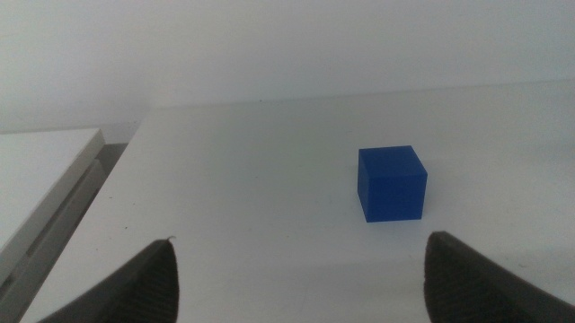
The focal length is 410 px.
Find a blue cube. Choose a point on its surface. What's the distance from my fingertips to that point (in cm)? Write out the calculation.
Where the fingertips would meet: at (300, 267), depth ≈ 11.9 cm
Blue cube: at (392, 174), depth ≈ 34.9 cm
Ahead = object depth − fingertip depth = 34.9 − 11.9 = 23.0 cm
Right of the fingertips ≈ 8.6 cm
Down from the fingertips ≈ -2.0 cm
Total distance = √(ahead² + right² + down²) = √(23.0² + 8.6² + (-2.0)²) = 24.6 cm
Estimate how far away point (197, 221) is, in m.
0.386
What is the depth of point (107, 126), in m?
0.634
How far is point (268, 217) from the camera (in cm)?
38.6
